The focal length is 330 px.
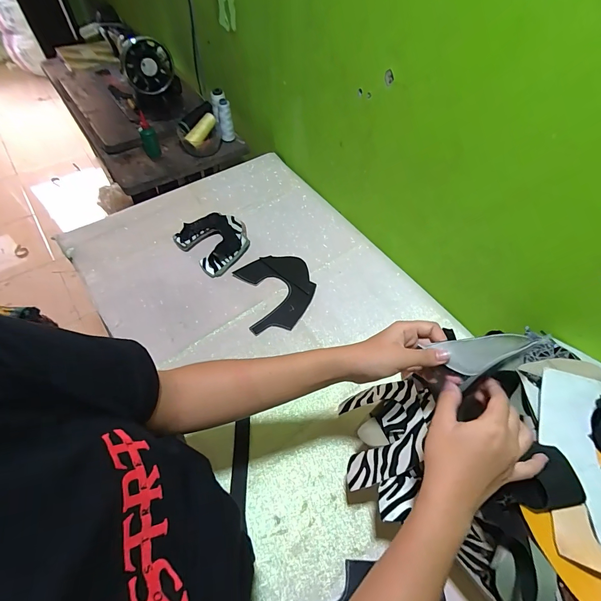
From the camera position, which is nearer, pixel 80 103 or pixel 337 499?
pixel 337 499

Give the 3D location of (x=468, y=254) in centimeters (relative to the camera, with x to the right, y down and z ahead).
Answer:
(33.7, -9.3, 67.0)

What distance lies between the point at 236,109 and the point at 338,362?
3.680ft

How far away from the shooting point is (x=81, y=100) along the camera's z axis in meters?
1.045

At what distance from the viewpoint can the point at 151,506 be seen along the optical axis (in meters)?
0.216

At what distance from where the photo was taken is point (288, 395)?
1.260ft

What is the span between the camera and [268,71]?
0.998 meters

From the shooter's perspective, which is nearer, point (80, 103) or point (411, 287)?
point (411, 287)

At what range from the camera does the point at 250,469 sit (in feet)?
1.755

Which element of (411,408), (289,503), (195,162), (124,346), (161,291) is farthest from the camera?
(195,162)

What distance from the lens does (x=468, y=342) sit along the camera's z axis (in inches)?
13.26

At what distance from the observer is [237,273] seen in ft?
2.450

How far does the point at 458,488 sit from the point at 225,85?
1.259 m

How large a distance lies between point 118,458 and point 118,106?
1.198m

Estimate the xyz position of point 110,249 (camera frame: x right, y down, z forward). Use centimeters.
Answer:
(-43.6, -11.7, 76.6)

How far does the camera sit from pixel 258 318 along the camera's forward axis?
0.683 meters

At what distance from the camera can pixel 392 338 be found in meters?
0.369

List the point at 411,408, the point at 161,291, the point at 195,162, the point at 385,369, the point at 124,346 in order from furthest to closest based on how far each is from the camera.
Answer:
the point at 195,162 → the point at 161,291 → the point at 411,408 → the point at 385,369 → the point at 124,346

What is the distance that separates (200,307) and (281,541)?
0.441m

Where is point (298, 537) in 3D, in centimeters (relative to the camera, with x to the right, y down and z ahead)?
(-0.3, 34.8, 49.0)

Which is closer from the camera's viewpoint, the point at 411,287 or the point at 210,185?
the point at 411,287

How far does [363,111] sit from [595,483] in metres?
0.671

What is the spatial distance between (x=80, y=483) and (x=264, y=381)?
200 millimetres
